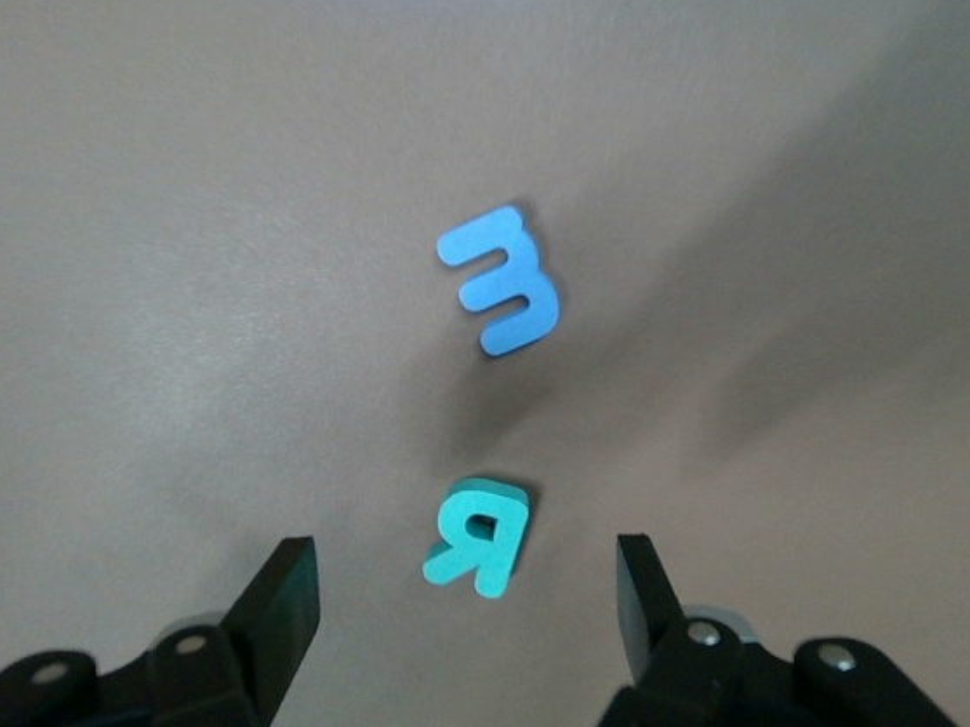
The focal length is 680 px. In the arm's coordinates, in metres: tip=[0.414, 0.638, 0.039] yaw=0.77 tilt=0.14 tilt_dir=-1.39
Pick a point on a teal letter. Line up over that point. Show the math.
Teal letter: at (482, 513)
Where the gripper would land: (483, 485)
Offset right in the picture: about -0.001 m
Offset up in the picture: about -0.009 m
Picture right, in the arm's axes = (cos(yaw), sin(yaw)) = (cos(0.77), sin(0.77)) = (0.718, 0.696)
Picture up, in the arm's axes = (-sin(yaw), cos(yaw)) = (-0.696, 0.718)
Move = offset right * picture right + offset up * picture up = -0.001 * (0.718, 0.696) + (-0.009) * (-0.696, 0.718) = (0.006, -0.007) m
Goal = tip + move = (0.414, 0.638) + (0.006, -0.007) = (0.420, 0.631) m
Length of the move = sqrt(0.006^2 + (-0.007)^2) = 0.009 m
Already lined up (within 0.02 m)? 0.009 < 0.02, so yes
